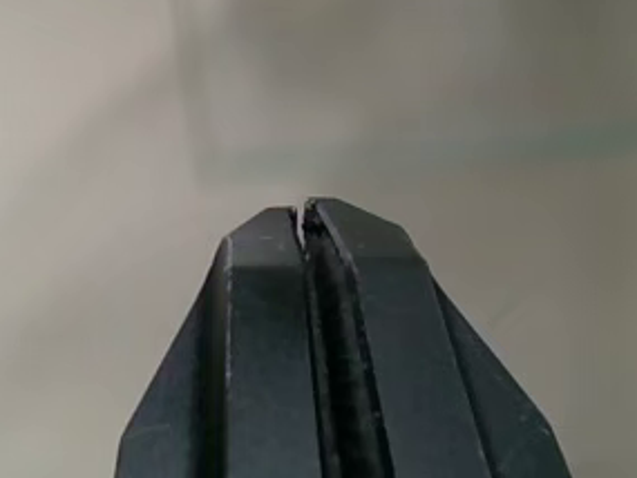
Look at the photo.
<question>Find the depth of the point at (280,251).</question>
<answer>8.1 cm</answer>
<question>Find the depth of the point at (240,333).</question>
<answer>7.0 cm</answer>
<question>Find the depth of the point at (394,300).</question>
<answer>7.4 cm</answer>
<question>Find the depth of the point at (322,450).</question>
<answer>6.5 cm</answer>
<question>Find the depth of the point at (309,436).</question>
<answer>6.3 cm</answer>
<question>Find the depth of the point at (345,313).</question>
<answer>7.4 cm</answer>
